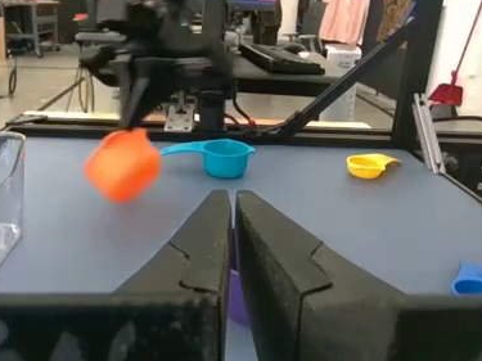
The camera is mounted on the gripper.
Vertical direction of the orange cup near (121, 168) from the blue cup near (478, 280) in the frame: up
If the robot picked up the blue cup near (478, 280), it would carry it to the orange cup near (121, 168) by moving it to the left in the frame.
